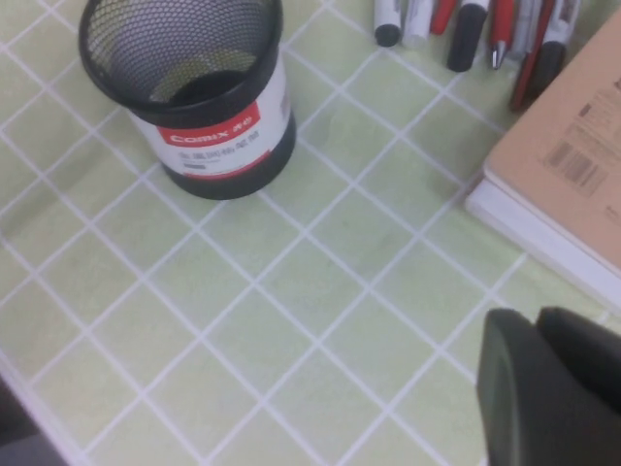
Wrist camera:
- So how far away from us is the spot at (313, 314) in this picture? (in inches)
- About 12.1 inches.
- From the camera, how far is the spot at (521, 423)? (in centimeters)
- Maybe 6.7 centimeters.
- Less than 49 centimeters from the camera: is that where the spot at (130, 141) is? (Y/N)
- Y
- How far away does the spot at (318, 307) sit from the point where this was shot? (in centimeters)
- The camera is 30.9 centimeters from the spot at (318, 307).
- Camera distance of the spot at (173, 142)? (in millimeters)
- The depth is 278 millimeters.
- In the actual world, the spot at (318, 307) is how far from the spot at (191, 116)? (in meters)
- Roughly 0.119 meters.
